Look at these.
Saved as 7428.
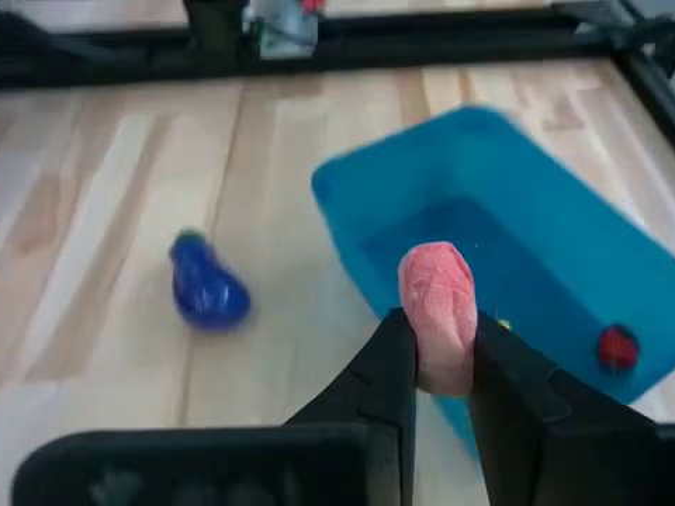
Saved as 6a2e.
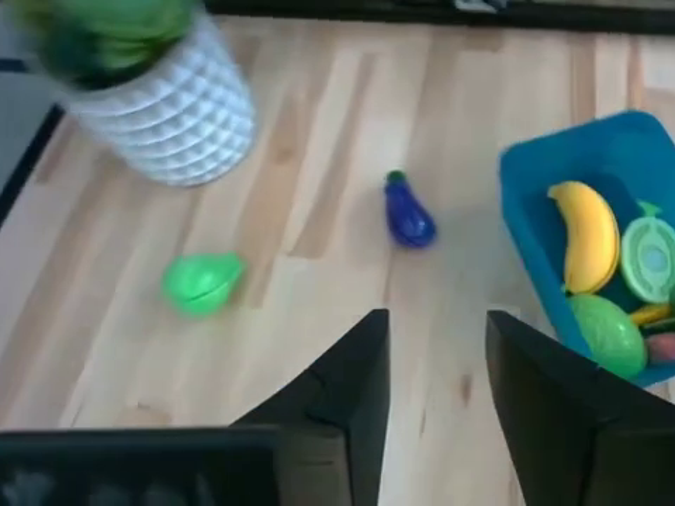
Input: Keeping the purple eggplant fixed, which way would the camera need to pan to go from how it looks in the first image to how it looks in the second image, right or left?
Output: left
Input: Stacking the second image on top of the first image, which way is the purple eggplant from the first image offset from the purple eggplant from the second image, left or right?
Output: left
